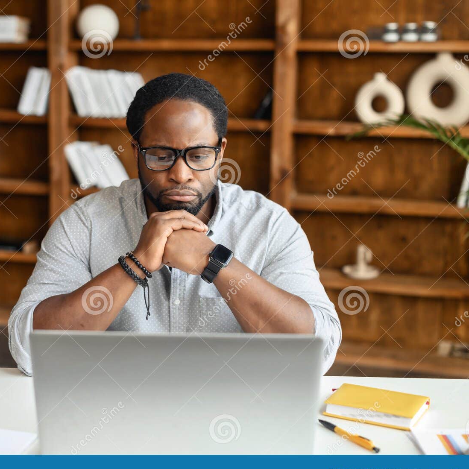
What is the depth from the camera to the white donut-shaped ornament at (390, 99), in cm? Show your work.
Opposite edges: (379, 72), (379, 124)
Actual size across the view ≈ 23.7 cm
Size in pixels = 124 - 72 = 52 px
Focal length ≈ 670 px
Depth = focal length * actual size / size in pixels = 670 * 23.7 / 52 = 305.4 cm
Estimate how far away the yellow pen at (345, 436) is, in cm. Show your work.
Opposite edges: (318, 420), (379, 450)
Actual size across the view ≈ 12.0 cm
Size in pixels = sqrt((379 - 318)^2 + (450 - 420)^2) = 68 px
Depth = focal length * actual size / size in pixels = 670 * 12.0 / 68 = 118.2 cm
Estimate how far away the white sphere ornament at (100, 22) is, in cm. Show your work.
Opposite edges: (76, 22), (119, 22)
Actual size across the view ≈ 21.0 cm
Size in pixels = 119 - 76 = 43 px
Depth = focal length * actual size / size in pixels = 670 * 21.0 / 43 = 327.2 cm
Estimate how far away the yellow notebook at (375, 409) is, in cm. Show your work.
Opposite edges: (326, 398), (423, 415)
Actual size across the view ≈ 18.7 cm
Size in pixels = sqrt((423 - 326)^2 + (415 - 398)^2) = 98 px
Depth = focal length * actual size / size in pixels = 670 * 18.7 / 98 = 127.8 cm
